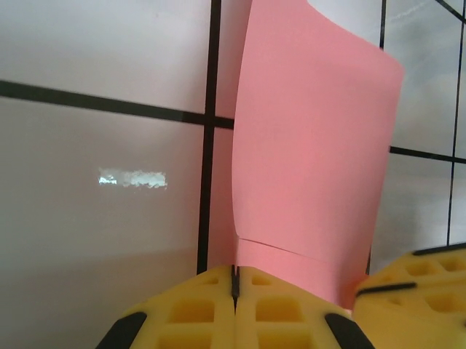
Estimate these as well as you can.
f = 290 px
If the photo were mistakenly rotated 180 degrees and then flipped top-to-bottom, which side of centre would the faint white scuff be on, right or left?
Right
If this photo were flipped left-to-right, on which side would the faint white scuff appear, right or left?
Right
